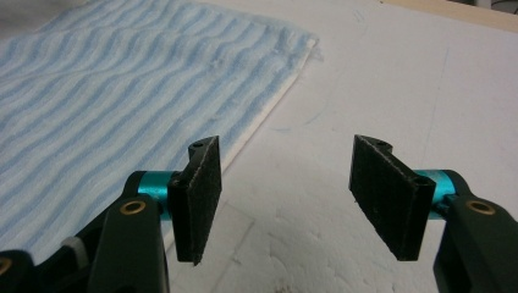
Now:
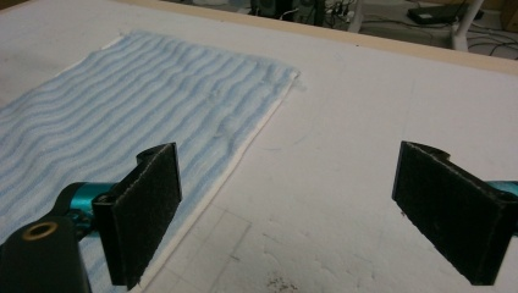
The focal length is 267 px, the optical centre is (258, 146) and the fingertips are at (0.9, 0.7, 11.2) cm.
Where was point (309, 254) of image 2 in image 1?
[321, 259]
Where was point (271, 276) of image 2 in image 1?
[277, 284]
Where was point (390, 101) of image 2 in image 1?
[418, 74]
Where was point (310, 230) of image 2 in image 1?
[323, 229]
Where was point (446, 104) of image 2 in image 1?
[483, 78]
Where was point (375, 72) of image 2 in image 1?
[402, 37]
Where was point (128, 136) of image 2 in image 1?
[111, 112]
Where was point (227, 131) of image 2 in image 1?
[229, 113]
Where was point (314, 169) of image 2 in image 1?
[329, 156]
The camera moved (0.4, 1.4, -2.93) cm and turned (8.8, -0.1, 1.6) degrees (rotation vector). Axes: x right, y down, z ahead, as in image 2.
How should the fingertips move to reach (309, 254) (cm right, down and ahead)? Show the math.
Same point in image 1: (321, 259)
Lens distortion: small
Without the rotation = (321, 259) rotated by (-8.8, 0.1, -1.6) degrees = (331, 309)
Shift in y = 309 - 254 = 55 px
Pixels from centre = 309 - 146 = 163 px
Depth = (focal length * move down - pixels from centre * move ahead) / shift = (267 * 1.4 - 163 * (-2.93)) / 55 = (373.8 - (-477.59)) / 55 = 851.39 / 55 = 15.5 cm
Right of the camera = (x - centre x) * depth / focal length = (309 - 258) * 15.5 / 267 = 3.0 cm
Down from the camera = (y - centre y) * depth / focal length = (254 - 146) * 15.5 / 267 = 6.3 cm
From the fingertips = (right, down, depth) - fingertips = (3.0, 6.3, 15.5) - (0.9, 0.7, 11.2) = (2.1, 5.6, 4.3) cm
Between the fingers? no
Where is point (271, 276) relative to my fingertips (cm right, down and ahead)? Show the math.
Same point in image 1: (277, 284)
Lens distortion: small
Without the rotation = (277, 284) rotated by (-8.8, 0.1, -1.6) degrees = (284, 340)
Shift in y = 340 - 276 = 64 px
Pixels from centre = 340 - 146 = 194 px
Depth = (focal length * move down - pixels from centre * move ahead) / shift = (267 * 1.4 - 194 * (-2.93)) / 64 = (373.8 - (-568.42)) / 64 = 942.22 / 64 = 14.7 cm
Right of the camera = (x - centre x) * depth / focal length = (271 - 258) * 14.7 / 267 = 0.7 cm
Down from the camera = (y - centre y) * depth / focal length = (276 - 146) * 14.7 / 267 = 7.2 cm
From the fingertips = (right, down, depth) - fingertips = (0.7, 7.2, 14.7) - (0.9, 0.7, 11.2) = (-0.2, 6.5, 3.5) cm
Between the fingers? no
